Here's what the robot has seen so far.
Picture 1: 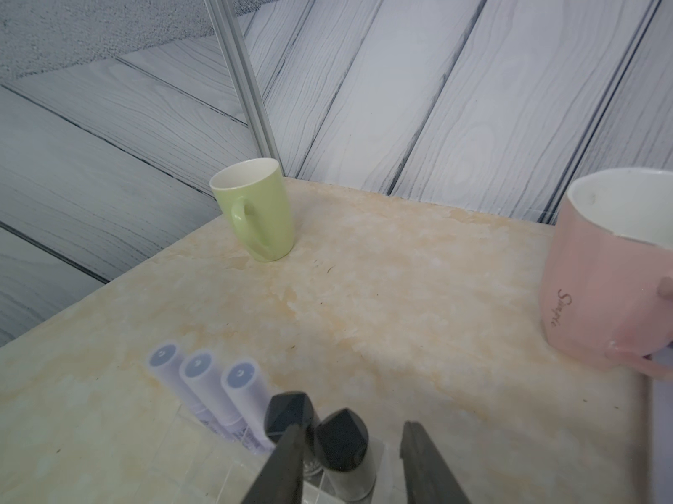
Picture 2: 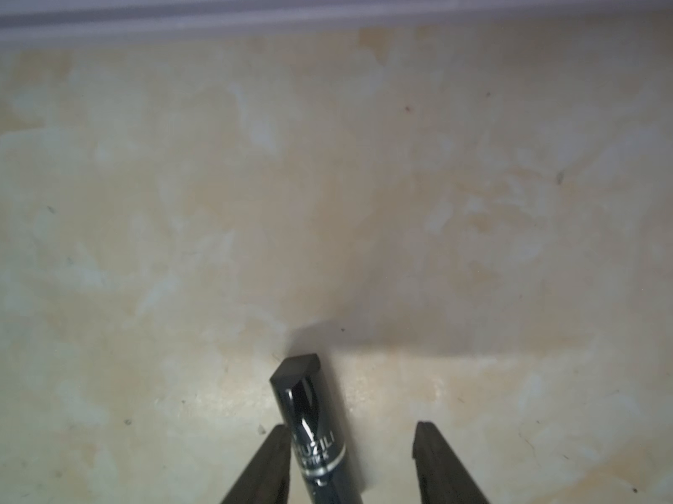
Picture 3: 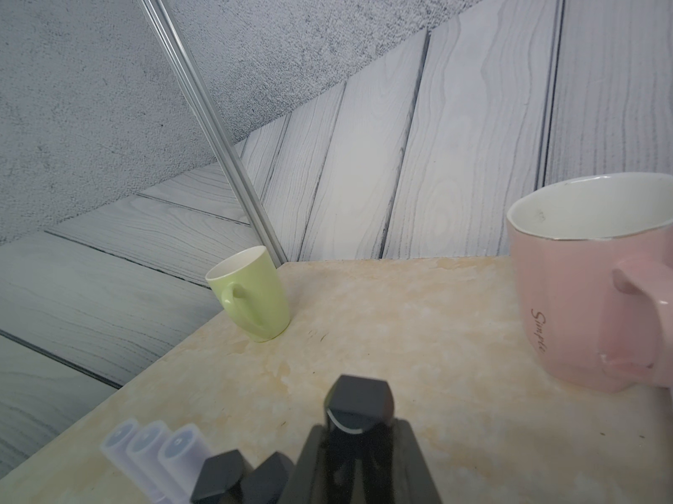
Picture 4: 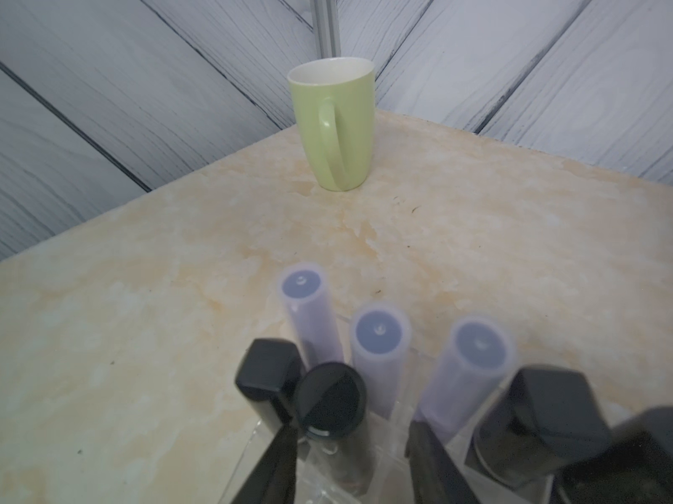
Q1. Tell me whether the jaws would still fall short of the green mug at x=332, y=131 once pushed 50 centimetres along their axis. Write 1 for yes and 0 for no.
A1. 0

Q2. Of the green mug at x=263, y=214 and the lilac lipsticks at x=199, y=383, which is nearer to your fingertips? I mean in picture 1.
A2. lilac lipsticks

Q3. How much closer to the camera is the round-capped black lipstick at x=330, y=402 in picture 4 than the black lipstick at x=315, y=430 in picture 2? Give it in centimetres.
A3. 2.5

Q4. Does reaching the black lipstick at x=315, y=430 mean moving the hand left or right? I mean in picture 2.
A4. left

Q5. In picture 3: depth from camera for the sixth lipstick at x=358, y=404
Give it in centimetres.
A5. 8.5

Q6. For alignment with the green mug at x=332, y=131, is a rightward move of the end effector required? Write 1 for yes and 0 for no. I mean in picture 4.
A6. 0

